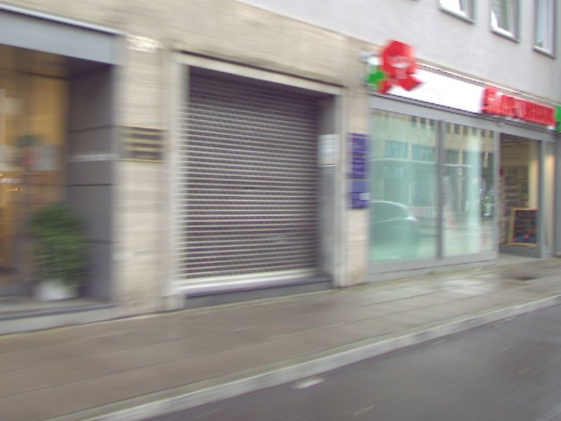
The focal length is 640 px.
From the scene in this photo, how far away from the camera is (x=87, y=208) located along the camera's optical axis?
6940 mm

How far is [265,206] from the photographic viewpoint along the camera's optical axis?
8812mm

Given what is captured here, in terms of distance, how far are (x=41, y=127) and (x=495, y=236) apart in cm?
1174

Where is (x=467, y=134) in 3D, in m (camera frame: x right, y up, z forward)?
(3.54, 1.41, 13.15)

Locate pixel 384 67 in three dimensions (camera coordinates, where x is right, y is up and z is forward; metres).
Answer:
(1.48, 2.02, 9.82)

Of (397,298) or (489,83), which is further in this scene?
(489,83)

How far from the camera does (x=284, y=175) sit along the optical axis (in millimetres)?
10302

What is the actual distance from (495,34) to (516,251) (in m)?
5.06

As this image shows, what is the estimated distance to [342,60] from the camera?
9.58 metres

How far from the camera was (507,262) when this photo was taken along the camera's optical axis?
1354cm

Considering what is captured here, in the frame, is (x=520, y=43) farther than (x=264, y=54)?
Yes

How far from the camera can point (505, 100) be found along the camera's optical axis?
1358 centimetres

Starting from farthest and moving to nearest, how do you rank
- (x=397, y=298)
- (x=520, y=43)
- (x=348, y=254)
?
(x=520, y=43), (x=348, y=254), (x=397, y=298)

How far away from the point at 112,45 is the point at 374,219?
6720mm

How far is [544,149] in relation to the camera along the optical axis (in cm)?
1559

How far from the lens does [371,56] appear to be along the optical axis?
33.1 ft

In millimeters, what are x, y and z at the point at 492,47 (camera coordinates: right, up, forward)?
(4042, 3054, 13320)

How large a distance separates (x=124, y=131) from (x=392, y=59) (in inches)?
185

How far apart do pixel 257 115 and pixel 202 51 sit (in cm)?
149

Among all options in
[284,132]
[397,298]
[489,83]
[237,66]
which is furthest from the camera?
[489,83]

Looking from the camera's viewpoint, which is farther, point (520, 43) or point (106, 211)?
point (520, 43)

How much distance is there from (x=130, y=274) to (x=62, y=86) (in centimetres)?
226

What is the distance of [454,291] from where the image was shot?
9.44 m
